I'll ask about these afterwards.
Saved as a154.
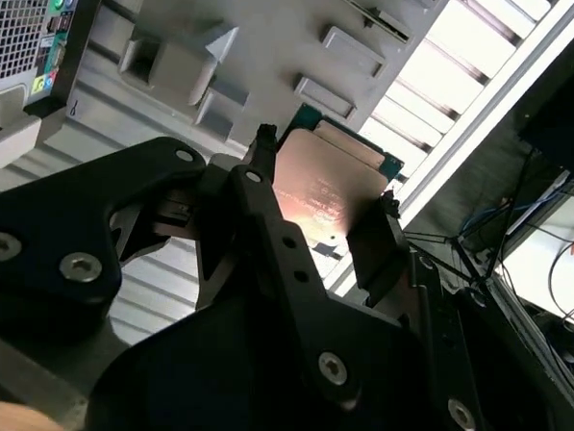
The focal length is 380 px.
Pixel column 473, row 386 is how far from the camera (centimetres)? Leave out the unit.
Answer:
7.4
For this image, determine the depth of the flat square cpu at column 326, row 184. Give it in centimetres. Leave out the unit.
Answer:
14.2
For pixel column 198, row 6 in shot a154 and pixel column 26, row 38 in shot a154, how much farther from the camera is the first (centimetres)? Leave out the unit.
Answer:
4.8
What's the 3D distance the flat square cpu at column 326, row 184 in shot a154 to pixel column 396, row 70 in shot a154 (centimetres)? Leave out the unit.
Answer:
24.0
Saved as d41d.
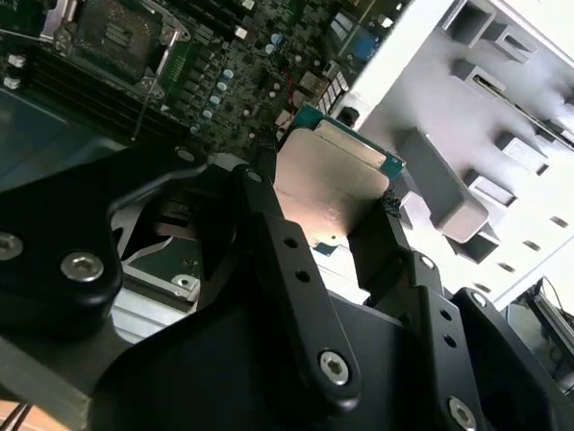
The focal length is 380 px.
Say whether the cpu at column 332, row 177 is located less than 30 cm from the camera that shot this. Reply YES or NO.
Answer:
YES
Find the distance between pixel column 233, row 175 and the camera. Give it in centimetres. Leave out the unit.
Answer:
11.0
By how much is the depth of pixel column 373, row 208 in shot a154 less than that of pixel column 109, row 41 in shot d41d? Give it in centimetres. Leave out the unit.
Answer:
16.2
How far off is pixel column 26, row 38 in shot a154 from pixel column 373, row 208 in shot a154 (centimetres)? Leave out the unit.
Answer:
27.3
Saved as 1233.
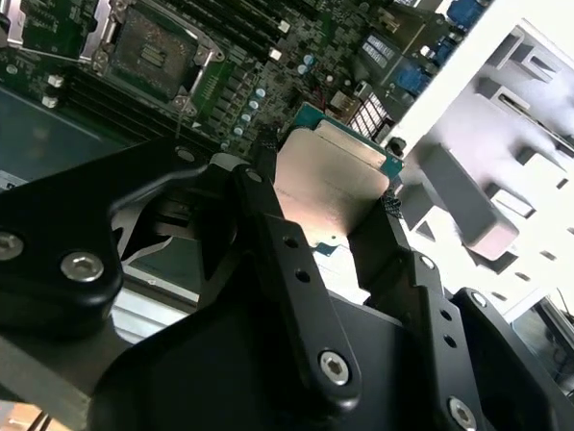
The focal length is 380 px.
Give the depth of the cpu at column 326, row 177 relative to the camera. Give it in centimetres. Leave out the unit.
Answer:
14.4
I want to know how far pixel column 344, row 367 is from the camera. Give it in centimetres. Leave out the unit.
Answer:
6.4
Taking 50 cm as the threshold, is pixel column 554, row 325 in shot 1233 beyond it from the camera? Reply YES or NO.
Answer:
YES
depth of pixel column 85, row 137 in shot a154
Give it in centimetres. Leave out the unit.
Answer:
37.8
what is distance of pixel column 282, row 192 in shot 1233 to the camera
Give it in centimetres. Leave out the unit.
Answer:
14.1
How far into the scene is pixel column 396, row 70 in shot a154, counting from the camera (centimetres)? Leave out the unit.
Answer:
33.4
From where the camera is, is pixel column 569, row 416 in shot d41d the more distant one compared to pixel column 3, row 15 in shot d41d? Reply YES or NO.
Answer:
NO
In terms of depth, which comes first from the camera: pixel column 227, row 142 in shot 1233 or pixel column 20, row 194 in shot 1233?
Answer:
pixel column 20, row 194 in shot 1233
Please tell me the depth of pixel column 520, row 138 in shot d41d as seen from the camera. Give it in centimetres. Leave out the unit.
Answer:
36.7
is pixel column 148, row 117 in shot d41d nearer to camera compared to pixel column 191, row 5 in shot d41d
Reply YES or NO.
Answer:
NO
